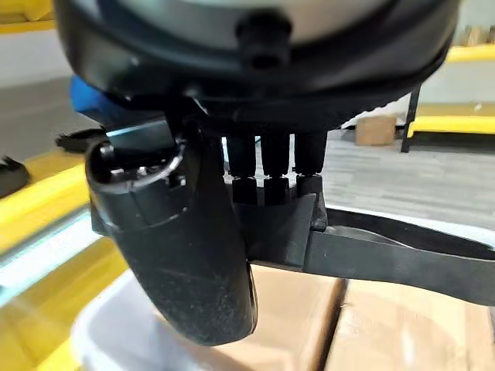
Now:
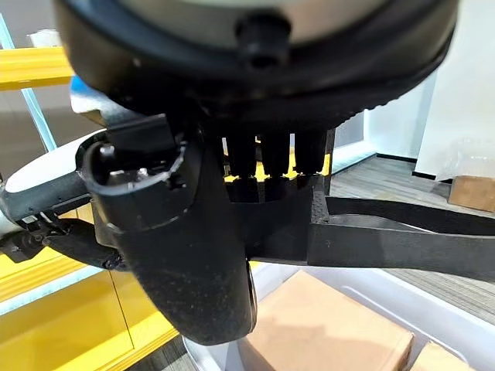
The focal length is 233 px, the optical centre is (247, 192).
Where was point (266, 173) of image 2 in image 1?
moved
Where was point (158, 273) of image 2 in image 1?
on the gripper
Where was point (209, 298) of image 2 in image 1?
on the gripper
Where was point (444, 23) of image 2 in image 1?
on the gripper
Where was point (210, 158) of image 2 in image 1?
on the gripper
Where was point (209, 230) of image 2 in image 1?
on the gripper
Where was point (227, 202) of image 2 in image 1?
on the gripper
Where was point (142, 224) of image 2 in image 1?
on the gripper
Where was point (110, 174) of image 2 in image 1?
on the gripper
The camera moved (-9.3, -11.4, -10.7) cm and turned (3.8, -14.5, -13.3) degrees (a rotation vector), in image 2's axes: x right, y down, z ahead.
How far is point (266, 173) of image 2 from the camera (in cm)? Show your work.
In image 1: it moved, so can't triangulate
Depth by eye ≈ 13.0 cm
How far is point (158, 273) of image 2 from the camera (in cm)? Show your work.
In image 1: it moves with the camera, so can't triangulate
Depth by eye ≈ 6.6 cm
